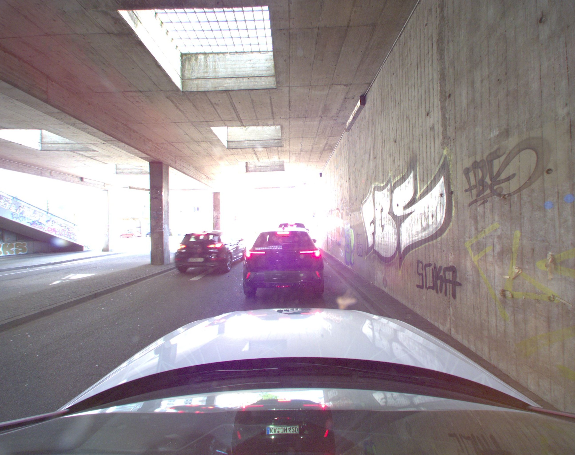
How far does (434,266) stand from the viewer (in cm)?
309

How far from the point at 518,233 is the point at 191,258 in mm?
7058

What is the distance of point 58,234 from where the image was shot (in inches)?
547

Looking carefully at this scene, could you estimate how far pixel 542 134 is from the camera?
5.73 ft

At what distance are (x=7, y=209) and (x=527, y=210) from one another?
1956 cm

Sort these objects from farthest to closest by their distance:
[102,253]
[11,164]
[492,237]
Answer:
[102,253], [11,164], [492,237]

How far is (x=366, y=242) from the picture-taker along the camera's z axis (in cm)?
578

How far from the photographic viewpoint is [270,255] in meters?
4.52

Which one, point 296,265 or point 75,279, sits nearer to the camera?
point 296,265

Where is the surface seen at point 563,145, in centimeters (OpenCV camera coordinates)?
(204, -60, 161)

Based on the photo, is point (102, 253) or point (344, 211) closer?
point (344, 211)

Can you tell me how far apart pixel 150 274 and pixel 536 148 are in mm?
8484

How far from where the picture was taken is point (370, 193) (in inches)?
216

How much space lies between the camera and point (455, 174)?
265cm

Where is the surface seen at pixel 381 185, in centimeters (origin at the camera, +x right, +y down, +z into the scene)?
(199, -89, 477)

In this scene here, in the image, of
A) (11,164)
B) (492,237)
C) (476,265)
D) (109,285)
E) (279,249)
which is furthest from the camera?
(11,164)

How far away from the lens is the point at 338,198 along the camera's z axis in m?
9.13

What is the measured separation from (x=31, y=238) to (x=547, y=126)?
883 inches

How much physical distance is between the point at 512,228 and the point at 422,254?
1.40 m

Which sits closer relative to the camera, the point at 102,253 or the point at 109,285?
the point at 109,285

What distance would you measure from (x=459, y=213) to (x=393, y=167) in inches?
75.0

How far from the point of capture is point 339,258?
30.5 feet

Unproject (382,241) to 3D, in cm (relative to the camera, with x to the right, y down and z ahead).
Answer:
(203, 34, 480)
